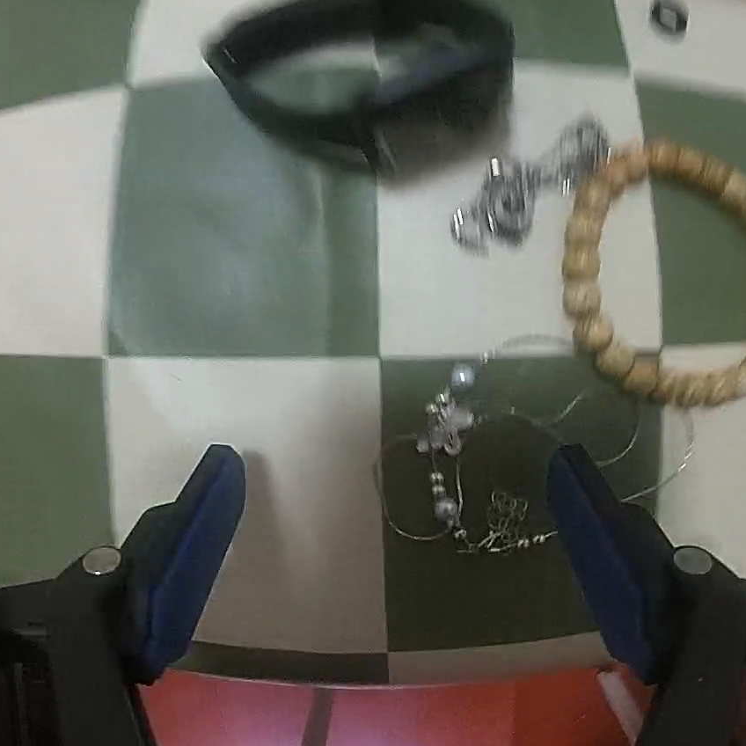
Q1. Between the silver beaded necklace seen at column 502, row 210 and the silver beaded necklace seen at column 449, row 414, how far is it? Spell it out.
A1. five centimetres

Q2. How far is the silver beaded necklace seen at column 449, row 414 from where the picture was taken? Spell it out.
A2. thirteen centimetres

